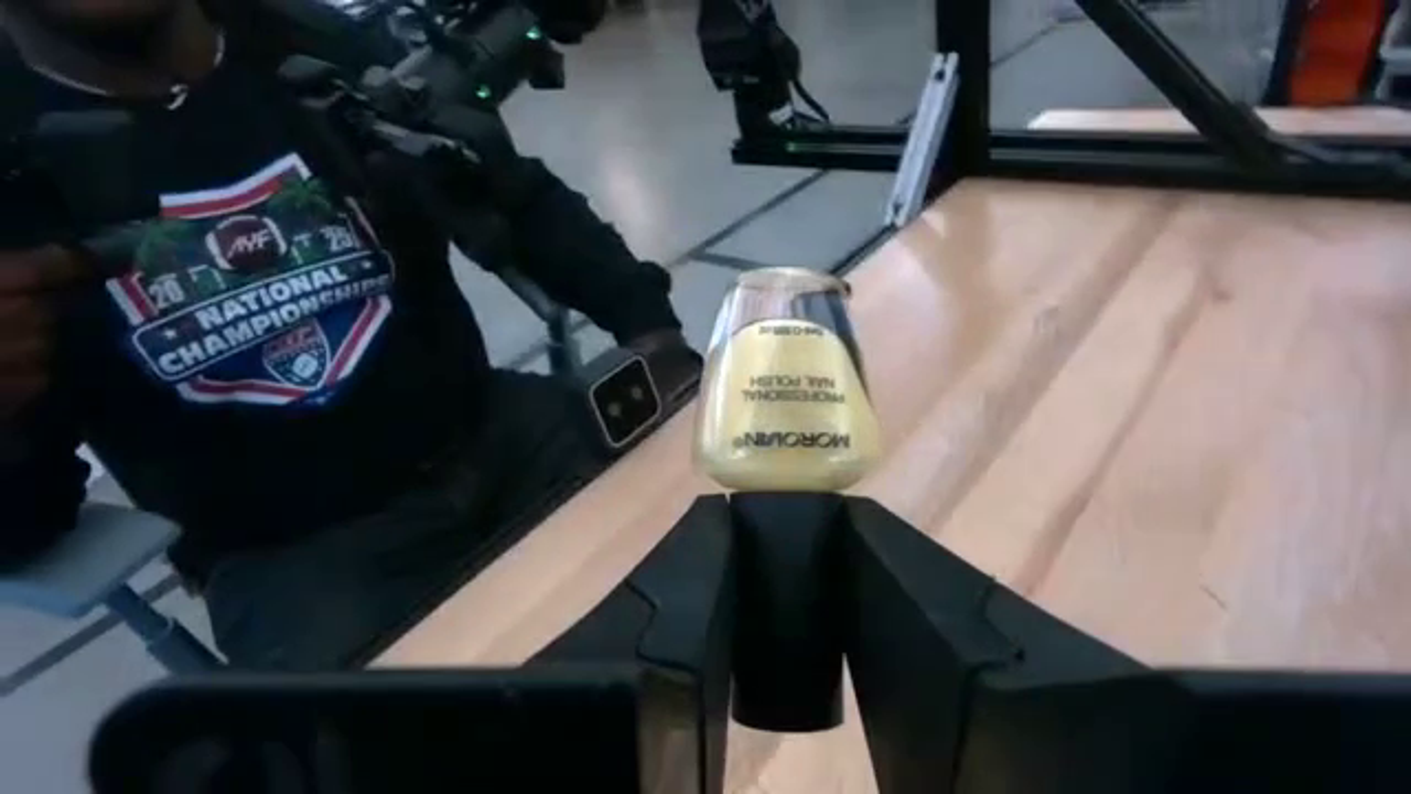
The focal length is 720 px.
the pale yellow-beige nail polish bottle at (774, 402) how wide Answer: 0.023 meters.
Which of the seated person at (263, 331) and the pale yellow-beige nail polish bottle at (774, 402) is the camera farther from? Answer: The seated person.
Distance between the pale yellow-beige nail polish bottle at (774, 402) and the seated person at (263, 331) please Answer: 0.482 meters.
